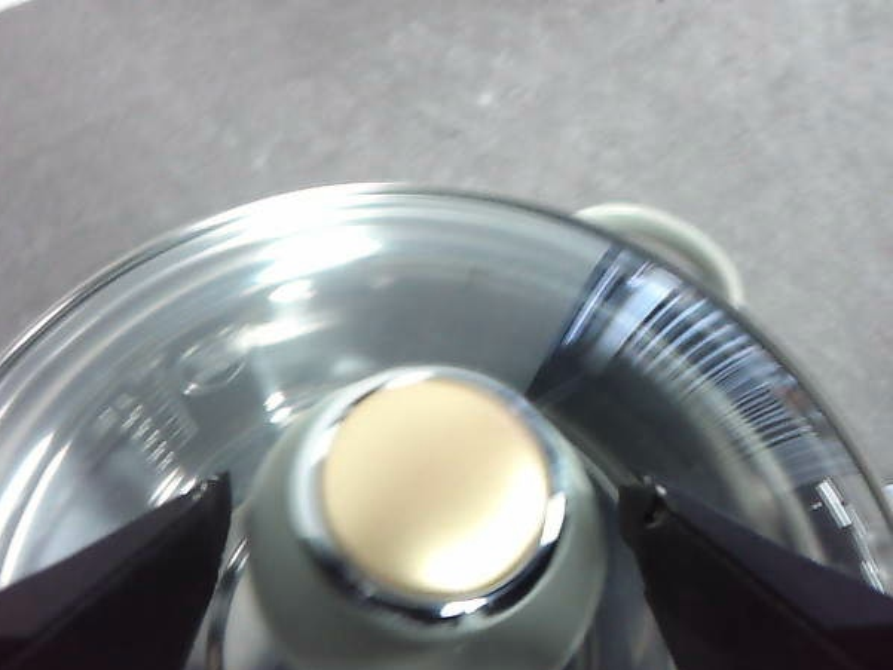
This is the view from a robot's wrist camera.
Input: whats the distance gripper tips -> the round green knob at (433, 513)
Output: roughly 0.02 meters
